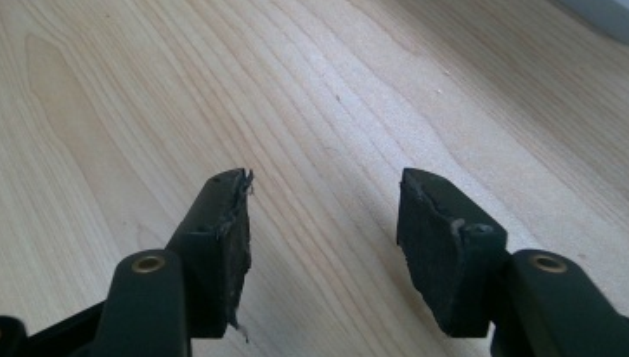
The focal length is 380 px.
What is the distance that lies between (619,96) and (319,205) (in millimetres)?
107

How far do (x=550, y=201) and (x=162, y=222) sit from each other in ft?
0.459

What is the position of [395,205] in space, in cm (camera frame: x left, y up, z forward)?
(-2.8, -0.9, 13.4)

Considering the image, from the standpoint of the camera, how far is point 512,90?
0.137m

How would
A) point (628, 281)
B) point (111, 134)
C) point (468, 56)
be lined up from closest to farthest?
1. point (628, 281)
2. point (468, 56)
3. point (111, 134)

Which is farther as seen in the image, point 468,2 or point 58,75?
point 58,75

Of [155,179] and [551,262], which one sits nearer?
[551,262]

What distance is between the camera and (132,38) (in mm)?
173

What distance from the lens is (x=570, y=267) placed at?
2.69 inches

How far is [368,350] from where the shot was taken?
0.124m

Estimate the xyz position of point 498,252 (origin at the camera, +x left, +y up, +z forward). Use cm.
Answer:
(-3.4, -1.4, 7.1)

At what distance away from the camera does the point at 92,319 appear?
6.4 cm

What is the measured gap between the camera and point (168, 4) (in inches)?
6.87

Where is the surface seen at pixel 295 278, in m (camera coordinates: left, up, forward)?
(0.007, -0.035, 0.134)

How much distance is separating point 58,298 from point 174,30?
0.416 feet

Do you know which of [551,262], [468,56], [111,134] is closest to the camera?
[551,262]

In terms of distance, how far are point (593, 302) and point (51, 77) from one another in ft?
0.722

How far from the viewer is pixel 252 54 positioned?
159 mm

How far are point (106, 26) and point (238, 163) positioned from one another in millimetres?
104

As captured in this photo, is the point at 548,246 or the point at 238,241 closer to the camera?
the point at 238,241

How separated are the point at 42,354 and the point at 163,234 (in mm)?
90

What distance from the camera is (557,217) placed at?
0.408 feet

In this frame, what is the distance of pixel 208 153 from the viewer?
0.152 metres
